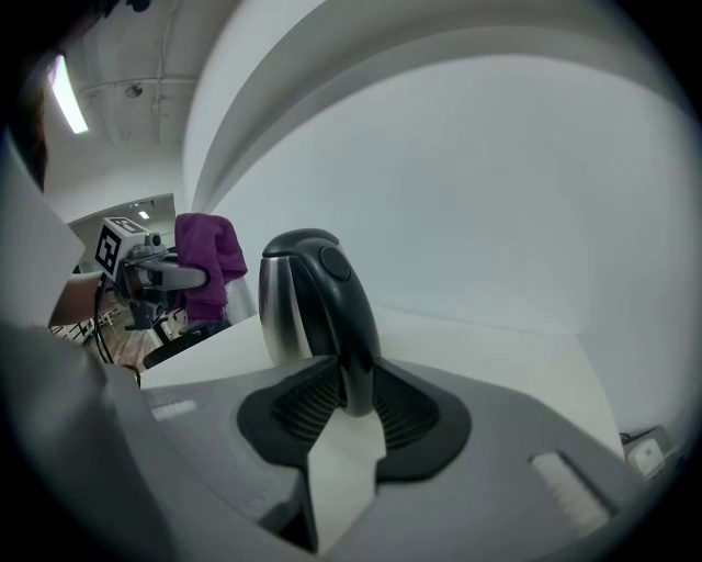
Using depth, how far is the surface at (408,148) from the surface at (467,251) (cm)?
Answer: 21.1 cm.
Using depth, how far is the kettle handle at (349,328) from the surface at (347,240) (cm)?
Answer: 32.3 cm.
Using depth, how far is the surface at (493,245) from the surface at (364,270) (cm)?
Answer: 27.7 cm.
